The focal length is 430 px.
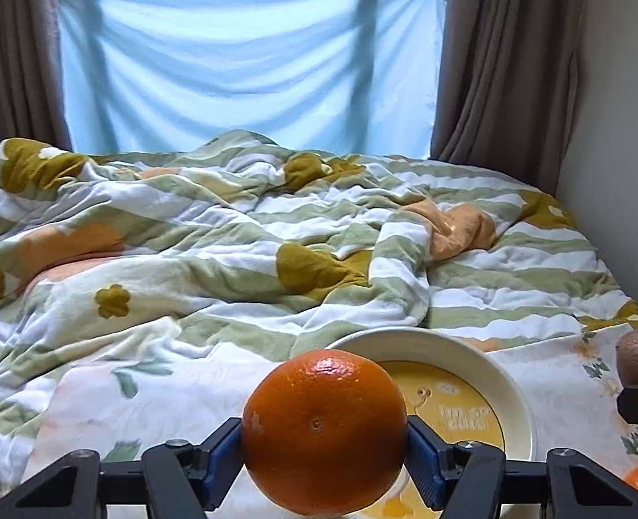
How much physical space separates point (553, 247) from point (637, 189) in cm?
32.8

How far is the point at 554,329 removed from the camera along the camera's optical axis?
2.026 ft

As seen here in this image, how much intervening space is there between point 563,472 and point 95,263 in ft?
2.688

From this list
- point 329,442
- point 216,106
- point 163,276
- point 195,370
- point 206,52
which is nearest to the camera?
point 329,442

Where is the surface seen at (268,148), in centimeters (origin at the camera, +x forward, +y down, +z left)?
(120.6, -32.0, 14.2)

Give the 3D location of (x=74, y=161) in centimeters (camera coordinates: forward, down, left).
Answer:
(87.4, -24.7, 56.1)

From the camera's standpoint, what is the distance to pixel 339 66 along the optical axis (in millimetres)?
1341

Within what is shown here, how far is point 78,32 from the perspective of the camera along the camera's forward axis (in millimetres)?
1163

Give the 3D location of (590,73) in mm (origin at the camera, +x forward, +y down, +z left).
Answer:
(1033, -598, -800)

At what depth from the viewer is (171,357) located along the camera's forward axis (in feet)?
2.005

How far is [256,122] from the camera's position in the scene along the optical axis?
1.419 meters

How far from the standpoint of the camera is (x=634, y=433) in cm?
31.0

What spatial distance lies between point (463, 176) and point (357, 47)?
0.555 metres

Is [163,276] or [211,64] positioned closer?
[163,276]

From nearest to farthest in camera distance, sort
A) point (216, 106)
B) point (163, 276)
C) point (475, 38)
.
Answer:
1. point (163, 276)
2. point (475, 38)
3. point (216, 106)

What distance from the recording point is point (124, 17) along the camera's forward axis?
1.169 m

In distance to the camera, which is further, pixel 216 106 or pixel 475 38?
pixel 216 106

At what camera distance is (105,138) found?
1394 mm

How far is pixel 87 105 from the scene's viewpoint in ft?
4.289

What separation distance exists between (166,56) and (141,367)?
48.75 inches

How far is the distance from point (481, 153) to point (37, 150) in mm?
1309

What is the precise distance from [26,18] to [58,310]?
1001 mm

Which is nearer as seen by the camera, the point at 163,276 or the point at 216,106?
the point at 163,276
